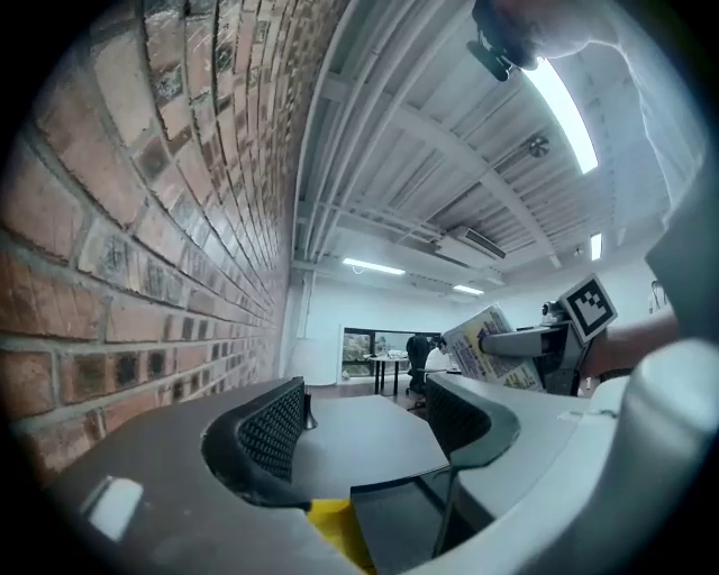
Distance of the point at 342,310 from the lens, in metres? Leave out the unit.
3.88

Depth to the point at 317,162, please. Give it in metres. Leave out the unit.
1.68

Does the point at 293,265 lie farther from the camera than the point at 439,416?
Yes.

